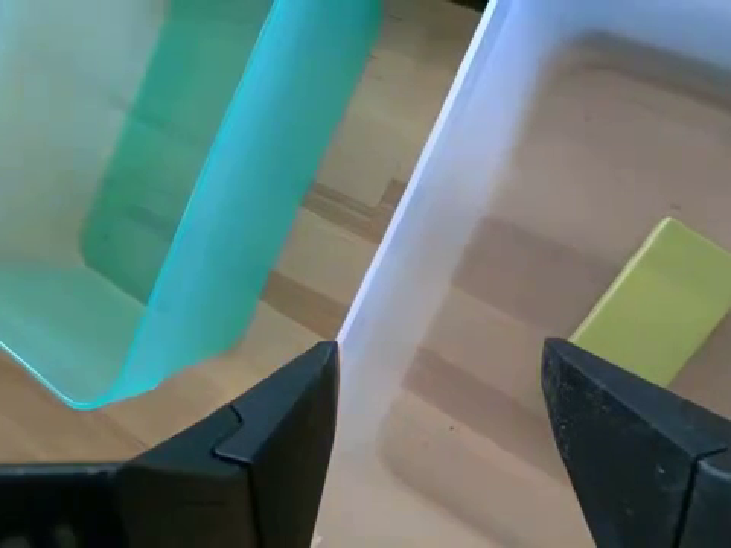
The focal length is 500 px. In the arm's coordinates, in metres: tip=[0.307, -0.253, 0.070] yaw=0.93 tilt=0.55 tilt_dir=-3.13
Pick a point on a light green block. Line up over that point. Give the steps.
Light green block: pixel (672, 294)
Spot straight below the gripper: (503, 341)
Offset right in the picture: about 0.054 m
Offset up in the picture: about 0.016 m
Picture right, in the arm's axes = (cos(yaw), sin(yaw)) = (cos(0.93), sin(0.93)) = (0.598, 0.802)
Picture up, in the arm's axes = (-sin(yaw), cos(yaw)) = (-0.802, 0.598)
Move = offset right * picture right + offset up * picture up = 0.054 * (0.598, 0.802) + 0.016 * (-0.802, 0.598) = (0.019, 0.053) m
Target = tip + move = (0.307, -0.253) + (0.019, 0.053) = (0.326, -0.200) m
Distance to move = sqrt(0.019^2 + 0.053^2) = 0.056 m
Lined up before moving (within 0.02 m)? 0.056 >= 0.02, so no
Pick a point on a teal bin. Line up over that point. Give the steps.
Teal bin: pixel (137, 114)
Spot straight below the gripper: (503, 341)
Offset right in the picture: about -0.173 m
Offset up in the picture: about 0.107 m
Picture right, in the arm's axes = (cos(yaw), sin(yaw)) = (cos(0.93), sin(0.93)) = (0.598, 0.802)
Picture up, in the arm's axes = (-sin(yaw), cos(yaw)) = (-0.802, 0.598)
Move = offset right * picture right + offset up * picture up = -0.173 * (0.598, 0.802) + 0.107 * (-0.802, 0.598) = (-0.189, -0.075) m
Target = tip + move = (0.307, -0.253) + (-0.189, -0.075) = (0.118, -0.328) m
Distance to move = sqrt((-0.189)^2 + (-0.075)^2) = 0.203 m
Lined up before moving (within 0.02 m)? 0.203 >= 0.02, so no
